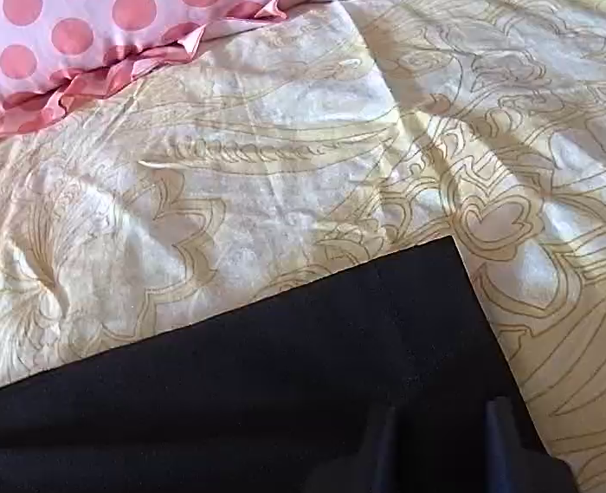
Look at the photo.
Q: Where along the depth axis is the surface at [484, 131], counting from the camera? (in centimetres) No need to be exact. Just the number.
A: 19
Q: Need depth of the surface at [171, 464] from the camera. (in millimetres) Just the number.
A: 128
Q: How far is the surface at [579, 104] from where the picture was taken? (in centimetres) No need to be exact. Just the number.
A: 18
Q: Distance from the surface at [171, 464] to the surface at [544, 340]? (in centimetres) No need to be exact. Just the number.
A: 10
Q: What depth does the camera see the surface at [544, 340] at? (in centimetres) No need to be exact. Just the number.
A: 13
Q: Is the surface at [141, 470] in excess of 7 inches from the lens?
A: no
